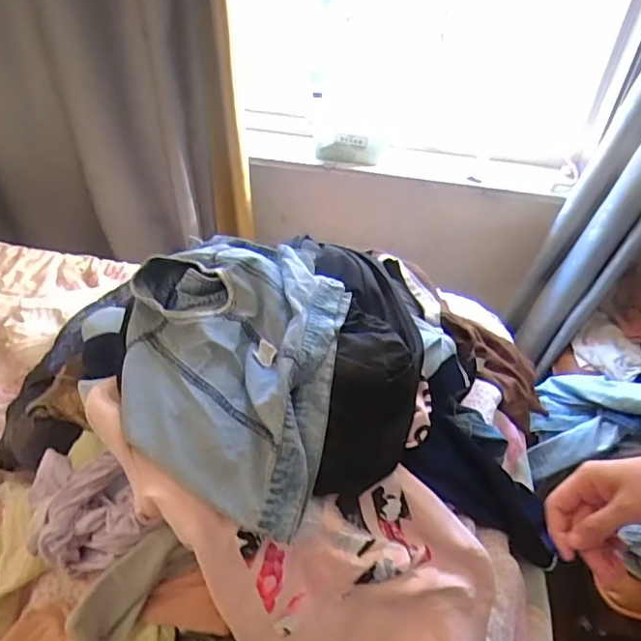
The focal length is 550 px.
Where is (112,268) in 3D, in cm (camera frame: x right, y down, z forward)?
(-50.6, -12.7, 134.3)

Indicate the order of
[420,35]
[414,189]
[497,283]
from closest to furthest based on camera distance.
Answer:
[420,35], [414,189], [497,283]

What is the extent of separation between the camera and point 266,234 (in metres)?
1.888

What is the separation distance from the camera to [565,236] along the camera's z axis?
4.831 ft

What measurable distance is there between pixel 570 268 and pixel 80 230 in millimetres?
1347

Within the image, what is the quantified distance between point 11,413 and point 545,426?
1116mm

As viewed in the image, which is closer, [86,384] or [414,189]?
[86,384]

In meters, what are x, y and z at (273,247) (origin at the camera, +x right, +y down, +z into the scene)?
(-0.069, -0.107, 0.805)

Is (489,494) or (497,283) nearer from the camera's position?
(489,494)

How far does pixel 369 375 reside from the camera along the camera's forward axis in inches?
24.67

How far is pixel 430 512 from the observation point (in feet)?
2.128

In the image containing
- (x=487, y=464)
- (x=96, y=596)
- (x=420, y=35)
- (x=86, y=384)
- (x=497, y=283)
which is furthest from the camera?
(x=497, y=283)

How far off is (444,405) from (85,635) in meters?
0.511

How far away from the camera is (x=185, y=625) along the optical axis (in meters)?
0.576

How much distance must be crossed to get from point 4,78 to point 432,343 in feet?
4.476

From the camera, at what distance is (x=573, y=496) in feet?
1.572

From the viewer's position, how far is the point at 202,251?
0.748 m

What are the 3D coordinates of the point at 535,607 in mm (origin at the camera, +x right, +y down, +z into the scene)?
(326, 436, 827)

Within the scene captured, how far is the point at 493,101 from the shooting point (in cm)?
146.3

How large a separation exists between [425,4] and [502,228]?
27.65 inches

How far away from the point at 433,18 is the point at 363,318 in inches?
29.45

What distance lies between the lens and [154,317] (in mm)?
696

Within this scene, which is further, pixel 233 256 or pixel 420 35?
pixel 420 35
